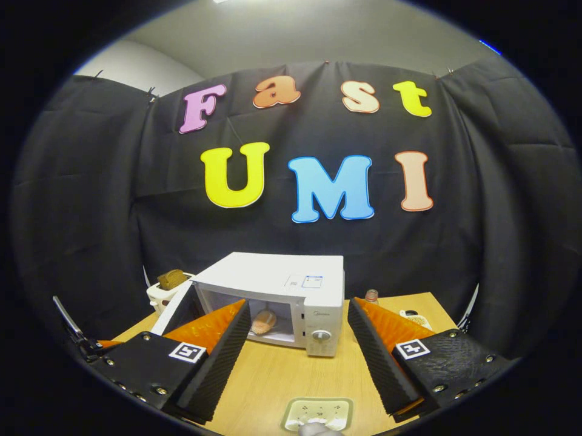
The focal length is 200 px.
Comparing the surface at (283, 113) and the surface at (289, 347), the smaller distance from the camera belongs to the surface at (289, 347).
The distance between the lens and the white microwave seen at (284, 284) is 44.5 cm.
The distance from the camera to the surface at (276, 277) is 48.8 cm.
